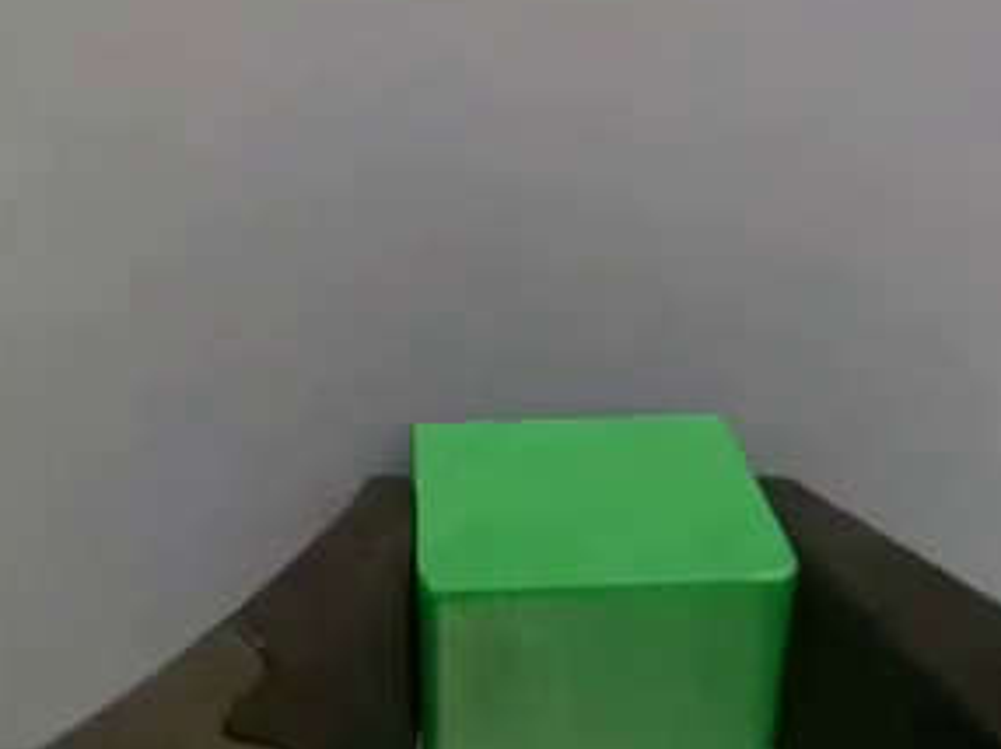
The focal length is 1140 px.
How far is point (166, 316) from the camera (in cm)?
10.8
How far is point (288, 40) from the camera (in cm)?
10.9
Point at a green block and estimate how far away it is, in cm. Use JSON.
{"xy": [600, 593], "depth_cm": 8.7}
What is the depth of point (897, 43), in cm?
11.4
